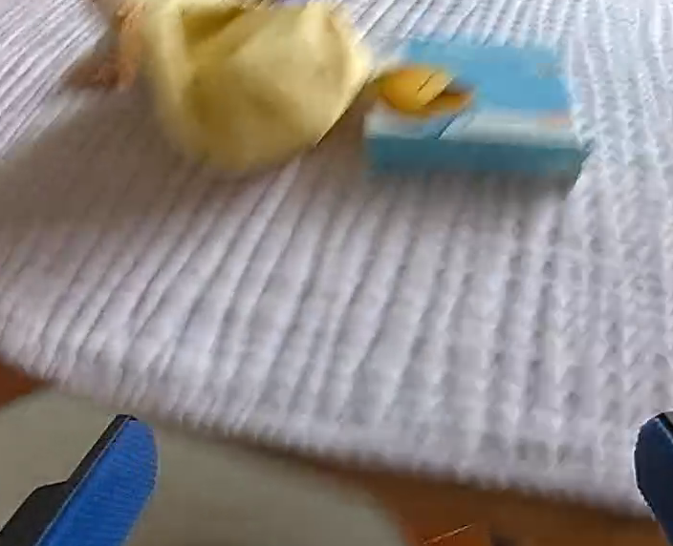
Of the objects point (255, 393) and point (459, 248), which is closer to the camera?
point (255, 393)

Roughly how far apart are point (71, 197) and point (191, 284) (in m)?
0.076

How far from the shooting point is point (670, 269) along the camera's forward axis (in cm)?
18.8

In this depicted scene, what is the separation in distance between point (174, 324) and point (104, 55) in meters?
0.190

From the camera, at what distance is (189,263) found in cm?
19.8

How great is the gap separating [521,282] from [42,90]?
0.844 ft

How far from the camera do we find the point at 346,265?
0.195 m

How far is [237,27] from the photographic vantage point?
19.6cm

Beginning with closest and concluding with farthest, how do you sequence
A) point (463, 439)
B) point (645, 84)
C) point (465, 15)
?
point (463, 439), point (645, 84), point (465, 15)

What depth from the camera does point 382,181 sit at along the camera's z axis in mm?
221

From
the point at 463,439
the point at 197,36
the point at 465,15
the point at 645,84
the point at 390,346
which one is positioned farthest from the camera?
the point at 465,15

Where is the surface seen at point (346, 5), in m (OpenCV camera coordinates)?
(0.003, -0.156, 0.319)

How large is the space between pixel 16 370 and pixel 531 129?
0.204 metres

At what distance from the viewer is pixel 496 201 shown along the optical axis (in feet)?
0.697

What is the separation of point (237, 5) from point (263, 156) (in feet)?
0.194

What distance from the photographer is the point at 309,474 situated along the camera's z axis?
0.158 meters

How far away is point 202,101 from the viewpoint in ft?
0.662

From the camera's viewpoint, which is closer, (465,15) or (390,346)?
(390,346)

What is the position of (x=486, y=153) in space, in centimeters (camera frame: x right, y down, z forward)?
(5.7, -4.6, 21.9)

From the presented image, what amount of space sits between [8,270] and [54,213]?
31 mm

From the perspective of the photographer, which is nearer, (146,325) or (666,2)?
(146,325)

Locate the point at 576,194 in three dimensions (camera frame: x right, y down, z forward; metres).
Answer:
(0.093, -0.031, 0.214)

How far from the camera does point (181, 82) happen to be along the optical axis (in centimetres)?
19.7
